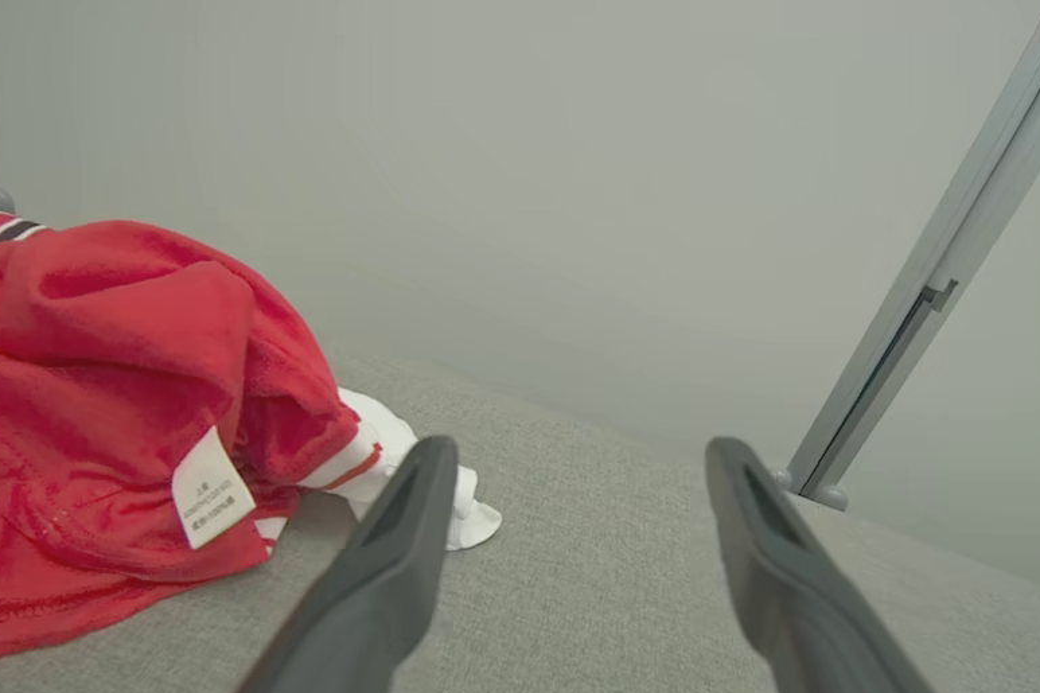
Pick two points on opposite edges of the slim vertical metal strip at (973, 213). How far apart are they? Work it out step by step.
Actual size ≈ 6.6 cm
Opposite edges: (943, 197), (1002, 230)
Size in pixels = √((1002 − 943)² + (230 − 197)²) = 68 px
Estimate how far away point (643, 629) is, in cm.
28.6
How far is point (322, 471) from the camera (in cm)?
24.4
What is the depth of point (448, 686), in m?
0.232
